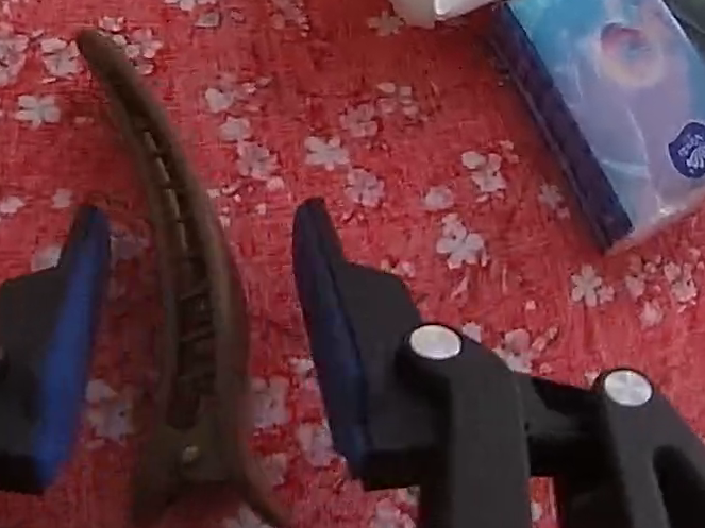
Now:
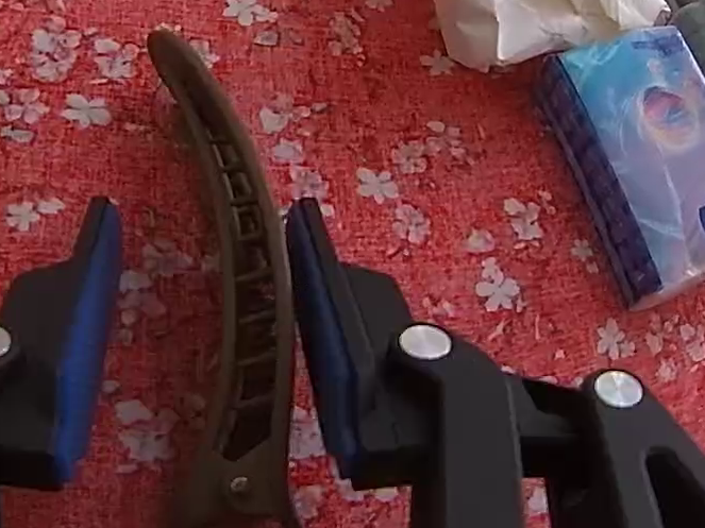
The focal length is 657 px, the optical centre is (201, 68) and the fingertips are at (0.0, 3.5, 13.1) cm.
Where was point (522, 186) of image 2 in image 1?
[481, 138]
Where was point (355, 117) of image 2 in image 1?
[302, 87]
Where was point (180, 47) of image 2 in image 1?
[106, 45]
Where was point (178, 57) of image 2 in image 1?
[104, 56]
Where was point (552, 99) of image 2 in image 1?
[506, 47]
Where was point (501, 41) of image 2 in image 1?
out of view
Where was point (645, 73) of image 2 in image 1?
[602, 11]
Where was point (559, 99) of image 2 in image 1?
[512, 46]
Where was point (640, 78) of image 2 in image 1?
[596, 16]
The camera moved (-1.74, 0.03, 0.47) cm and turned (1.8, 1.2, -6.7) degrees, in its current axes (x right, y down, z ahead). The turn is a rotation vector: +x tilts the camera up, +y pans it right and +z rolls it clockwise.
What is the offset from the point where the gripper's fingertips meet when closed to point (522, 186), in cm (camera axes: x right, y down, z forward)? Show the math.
Match in image 1: (481, 138)
Lens distortion: too large to triangulate
Depth by eye ≈ 15.4 cm
Right of the camera ≈ 8.3 cm
Down from the camera ≈ 3.1 cm
Offset = (right, down, depth) − fingertips = (8.3, 3.1, 15.4) − (0.0, 3.5, 13.1) = (8.3, -0.4, 2.3) cm
Is that point where the fingertips would close? no
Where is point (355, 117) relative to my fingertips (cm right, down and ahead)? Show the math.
Match in image 1: (302, 87)
Lens distortion: small
Corrected for the turn = (302, 87) rotated by (-1.8, -1.2, 6.7) degrees = (284, 118)
Disparity in x = 284 − 355 = -71 px
Pixels from centre = 284 − 201 = 83 px
Depth = (focal length × move right − pixels from centre × move ahead) / disparity = (657 × (-1.74) − 83 × 0.47) / (-71) = (-1143.18 − 39.01) / (-71) = -1182.19 / (-71) = 16.7 cm
Right of the camera = (x − centre x) × depth / focal length = (355 − 201) × 16.7 / 657 = 3.9 cm
Down from the camera = (y − centre y) × depth / focal length = (117 − 68) × 16.7 / 657 = 1.2 cm
Offset = (right, down, depth) − fingertips = (3.9, 1.2, 16.7) − (0.0, 3.5, 13.1) = (3.9, -2.3, 3.6) cm
Is that point where the fingertips would close? no
